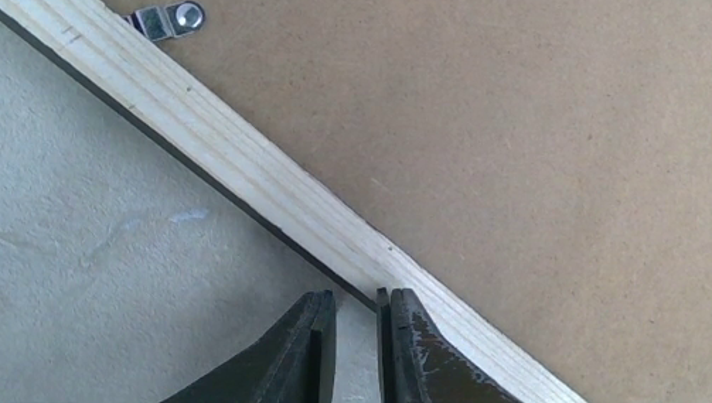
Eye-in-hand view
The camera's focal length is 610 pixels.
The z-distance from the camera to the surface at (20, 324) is 14.3 cm.
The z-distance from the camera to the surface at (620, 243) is 18.8 cm.
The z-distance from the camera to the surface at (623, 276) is 18.9 cm.
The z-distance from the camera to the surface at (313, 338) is 11.3 cm.
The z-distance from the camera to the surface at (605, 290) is 18.7 cm.
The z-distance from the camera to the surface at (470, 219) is 17.2 cm.
